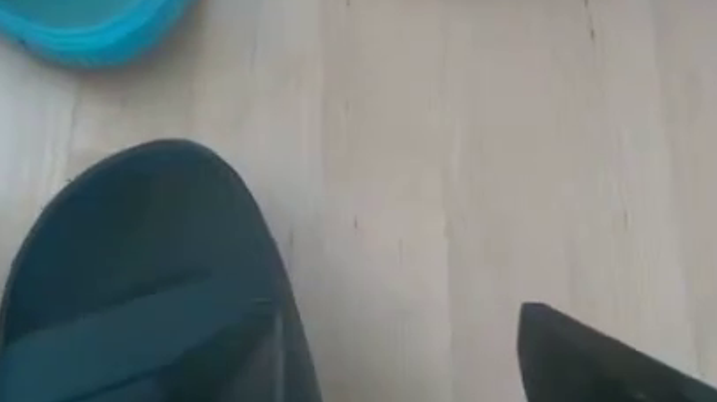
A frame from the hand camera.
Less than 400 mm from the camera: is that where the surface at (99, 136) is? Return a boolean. True
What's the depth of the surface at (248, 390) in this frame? 77 mm
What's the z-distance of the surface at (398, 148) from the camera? 226 mm
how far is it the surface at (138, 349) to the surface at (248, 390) 78 mm
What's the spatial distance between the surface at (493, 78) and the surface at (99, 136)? 157 mm
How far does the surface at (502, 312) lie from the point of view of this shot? 210 mm
